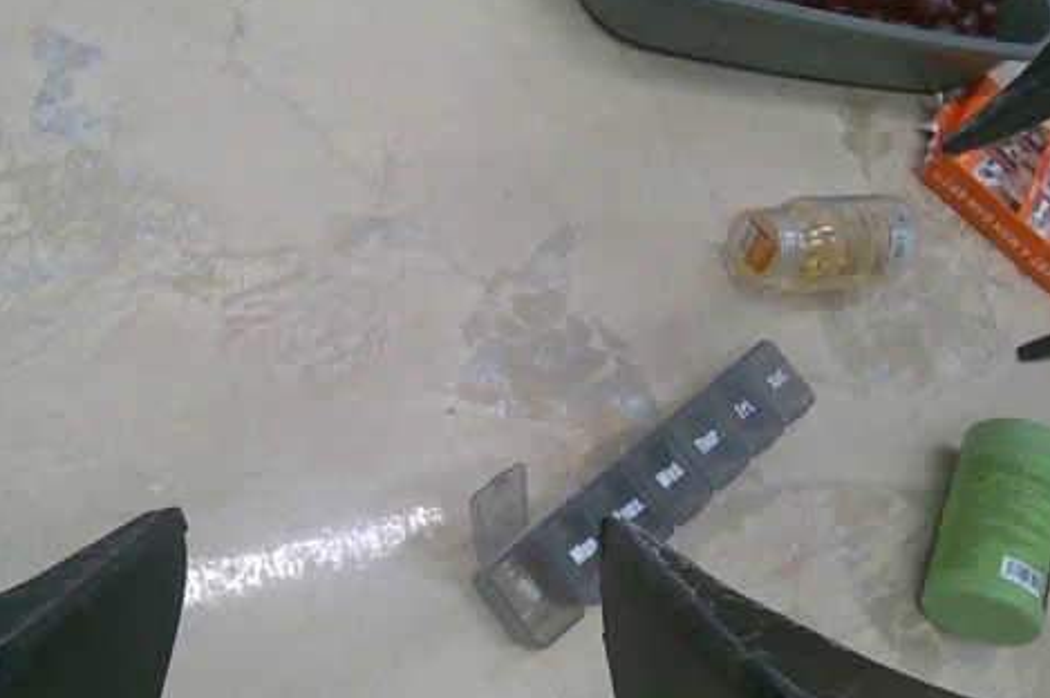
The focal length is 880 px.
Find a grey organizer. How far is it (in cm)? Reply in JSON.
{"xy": [536, 582], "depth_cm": 34.4}
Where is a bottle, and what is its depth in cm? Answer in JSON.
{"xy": [813, 242], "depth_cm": 43.3}
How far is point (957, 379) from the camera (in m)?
0.498
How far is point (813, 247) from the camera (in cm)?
43.4
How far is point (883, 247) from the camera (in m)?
0.446
